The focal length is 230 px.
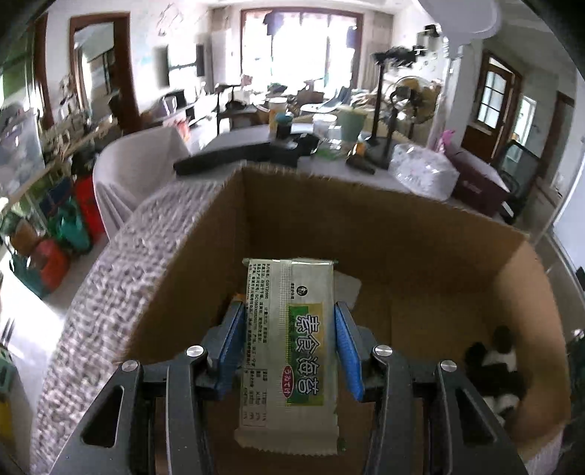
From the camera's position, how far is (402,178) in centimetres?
45.3

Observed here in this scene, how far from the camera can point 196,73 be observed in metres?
2.939

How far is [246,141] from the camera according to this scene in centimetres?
58.2

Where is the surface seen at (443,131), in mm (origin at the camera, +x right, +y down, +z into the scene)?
(405, -293, 471)

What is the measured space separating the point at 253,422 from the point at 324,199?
163 millimetres

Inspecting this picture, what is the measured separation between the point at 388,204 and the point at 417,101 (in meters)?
2.300

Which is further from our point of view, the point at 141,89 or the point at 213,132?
the point at 213,132

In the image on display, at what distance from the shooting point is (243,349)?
9.4cm

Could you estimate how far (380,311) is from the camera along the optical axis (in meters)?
0.218

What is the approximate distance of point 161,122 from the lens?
2190 millimetres

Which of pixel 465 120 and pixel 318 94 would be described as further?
pixel 318 94

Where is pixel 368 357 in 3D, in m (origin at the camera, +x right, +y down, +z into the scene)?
(0.027, 0.041, 0.069)

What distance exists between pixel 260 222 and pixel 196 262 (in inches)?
3.28

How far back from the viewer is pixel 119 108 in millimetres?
1915

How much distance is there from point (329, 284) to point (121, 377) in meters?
0.102

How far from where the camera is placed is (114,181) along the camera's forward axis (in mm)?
587

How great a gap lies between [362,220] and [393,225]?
0.029 meters

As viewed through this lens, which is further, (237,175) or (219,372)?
(237,175)

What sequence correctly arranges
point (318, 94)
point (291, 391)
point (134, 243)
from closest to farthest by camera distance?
point (291, 391) < point (134, 243) < point (318, 94)

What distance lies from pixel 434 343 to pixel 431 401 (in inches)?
7.18

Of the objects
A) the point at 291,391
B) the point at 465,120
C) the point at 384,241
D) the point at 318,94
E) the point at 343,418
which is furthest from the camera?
the point at 318,94

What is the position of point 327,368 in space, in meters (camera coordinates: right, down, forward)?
(0.016, 0.060, 0.092)

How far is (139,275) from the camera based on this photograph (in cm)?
25.0
